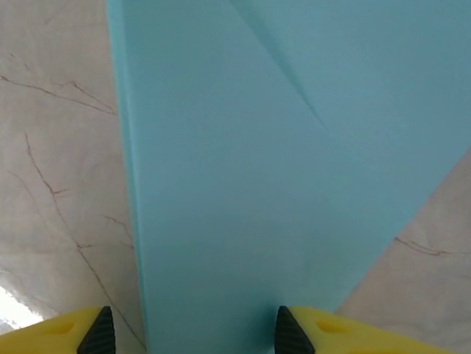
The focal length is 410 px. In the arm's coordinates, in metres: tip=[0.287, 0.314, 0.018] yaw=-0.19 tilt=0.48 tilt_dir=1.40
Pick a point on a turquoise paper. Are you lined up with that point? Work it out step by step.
Turquoise paper: pixel (304, 81)
Where the gripper would land: (194, 318)
Offset right in the picture ≈ 0.027 m
Offset up in the picture ≈ 0.057 m
Picture right, in the arm's axes = (cos(yaw), sin(yaw)) = (cos(-0.19), sin(-0.19)) = (0.982, -0.189)
Picture up, in the arm's axes = (-sin(yaw), cos(yaw)) = (0.189, 0.982)
Move = offset right · picture right + offset up · picture up = 0.027 · (0.982, -0.189) + 0.057 · (0.189, 0.982) = (0.037, 0.051) m
Target = tip + move = (0.287, 0.314) + (0.037, 0.051) = (0.324, 0.365) m
Length of the move = √(0.037² + 0.051²) = 0.063 m
Lined up (within 0.02 m)? 0.063 ≥ 0.02, so no
